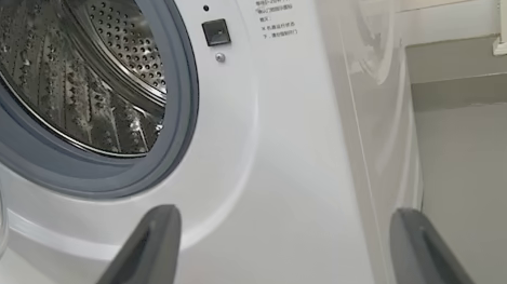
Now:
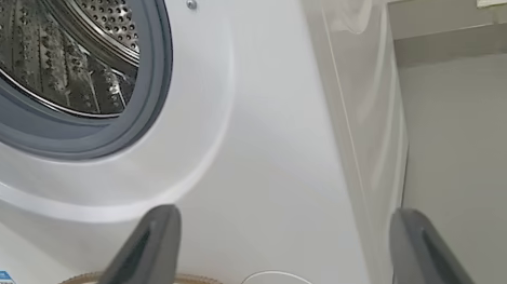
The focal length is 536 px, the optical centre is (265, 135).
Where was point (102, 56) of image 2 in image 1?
[124, 93]
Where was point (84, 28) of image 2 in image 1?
[109, 66]
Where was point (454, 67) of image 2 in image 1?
[469, 113]
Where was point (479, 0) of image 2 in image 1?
[495, 48]
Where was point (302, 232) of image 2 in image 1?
[317, 281]
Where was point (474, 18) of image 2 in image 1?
[490, 66]
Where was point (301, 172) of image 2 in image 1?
[319, 222]
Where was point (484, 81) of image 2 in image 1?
[499, 128]
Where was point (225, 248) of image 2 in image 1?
out of view
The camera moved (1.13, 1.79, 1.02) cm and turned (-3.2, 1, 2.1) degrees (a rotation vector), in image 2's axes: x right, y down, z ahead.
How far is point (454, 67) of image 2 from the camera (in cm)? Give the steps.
Match in image 1: (469, 113)
Lens distortion: small
Without the rotation = (469, 113) rotated by (3.2, -1, -2.1) degrees = (458, 76)
Shift in y = 76 − 67 = 9 px, too small to triangulate
Depth by eye ≈ 114.2 cm
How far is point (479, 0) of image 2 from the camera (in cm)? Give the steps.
Match in image 1: (495, 48)
Lens distortion: small
Without the rotation = (495, 48) rotated by (3.2, -1, -2.1) degrees = (483, 9)
Shift in y = 9 − 0 = 9 px, too small to triangulate
Depth by eye ≈ 117.1 cm
